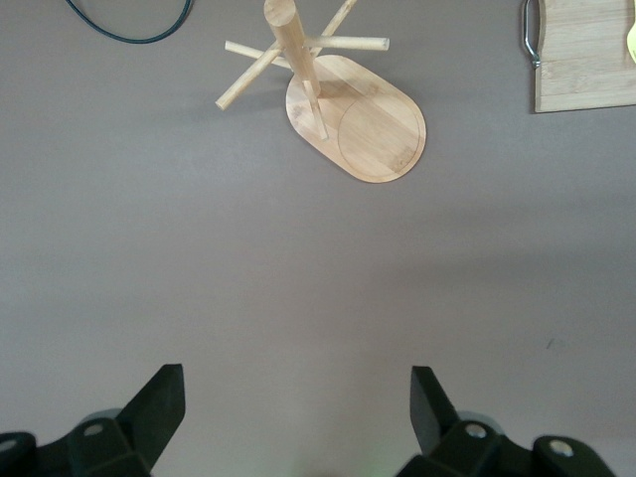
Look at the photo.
1. Distance from camera to the spot at (258, 219): does it exceed 1 m? True or false?
false
2. If you stretched a string from the spot at (232, 173) straight to the spot at (364, 147), how long would it be? In meters, please. Roughly is fine. Just the number.
0.21
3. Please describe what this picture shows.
Two black gripper fingers are positioned over a grey surface on which there are a wooden stand with pegs, part of a wooden board with a metal handle, and part of a dark curved cord-like object.
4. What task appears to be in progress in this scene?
No specific task is evident, as the gripper is open and holds nothing above a grey surface.
5. How far from the camera would you say the wooden rack at (358, 125) is? In meters, please. Roughly is fine. Just the number.
0.56
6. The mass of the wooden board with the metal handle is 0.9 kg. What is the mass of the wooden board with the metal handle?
0.9 kg.
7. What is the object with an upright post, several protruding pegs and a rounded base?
A wooden mug tree.
